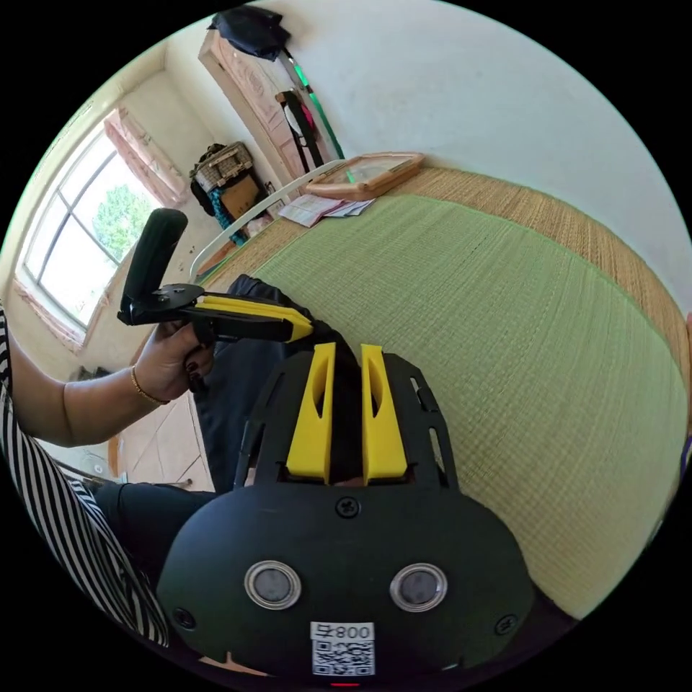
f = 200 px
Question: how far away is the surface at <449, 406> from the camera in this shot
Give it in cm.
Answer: 23.3 cm

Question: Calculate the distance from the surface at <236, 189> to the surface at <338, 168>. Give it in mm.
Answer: 1638 mm

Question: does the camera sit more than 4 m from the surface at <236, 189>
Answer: no

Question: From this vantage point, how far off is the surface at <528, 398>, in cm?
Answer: 19.5 cm

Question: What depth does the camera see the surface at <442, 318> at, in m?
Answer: 0.292 m

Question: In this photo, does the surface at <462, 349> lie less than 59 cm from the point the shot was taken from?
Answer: yes

